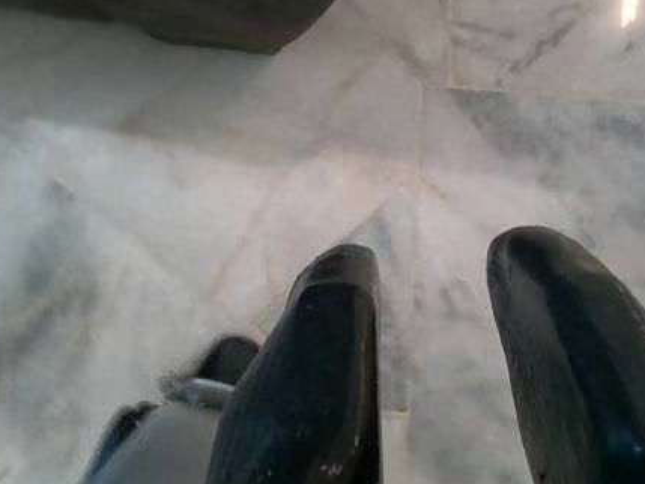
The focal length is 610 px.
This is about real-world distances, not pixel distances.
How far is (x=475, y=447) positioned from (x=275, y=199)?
0.349 metres

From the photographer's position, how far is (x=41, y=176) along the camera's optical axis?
2.064 ft

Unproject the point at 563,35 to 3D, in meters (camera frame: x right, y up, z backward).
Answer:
(0.266, 0.229, -0.653)

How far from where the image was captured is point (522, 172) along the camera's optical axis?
0.660 m

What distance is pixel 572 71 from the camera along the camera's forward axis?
0.656 meters

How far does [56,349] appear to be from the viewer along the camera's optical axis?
2.096 feet

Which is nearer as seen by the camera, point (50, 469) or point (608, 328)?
point (608, 328)

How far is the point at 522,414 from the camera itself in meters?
0.087

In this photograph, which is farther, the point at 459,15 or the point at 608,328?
the point at 459,15

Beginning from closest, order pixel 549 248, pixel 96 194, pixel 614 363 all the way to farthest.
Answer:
pixel 614 363 < pixel 549 248 < pixel 96 194

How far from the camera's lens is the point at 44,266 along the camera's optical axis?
63.5 cm

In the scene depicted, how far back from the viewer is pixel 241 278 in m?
0.648

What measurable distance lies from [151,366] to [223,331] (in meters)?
0.083

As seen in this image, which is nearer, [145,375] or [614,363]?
[614,363]

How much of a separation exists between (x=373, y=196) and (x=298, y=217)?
0.275 ft

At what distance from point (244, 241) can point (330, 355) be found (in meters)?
0.587

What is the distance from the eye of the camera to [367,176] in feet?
2.134

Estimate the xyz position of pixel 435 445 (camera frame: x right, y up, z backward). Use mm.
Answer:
(123, -221, -664)

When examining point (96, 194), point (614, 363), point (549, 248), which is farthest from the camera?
point (96, 194)

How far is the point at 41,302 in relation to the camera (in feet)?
2.087

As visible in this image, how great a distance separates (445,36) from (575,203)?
234 millimetres

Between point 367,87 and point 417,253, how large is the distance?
18.6 centimetres

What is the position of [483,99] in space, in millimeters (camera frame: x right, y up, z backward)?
(176, 156, -653)
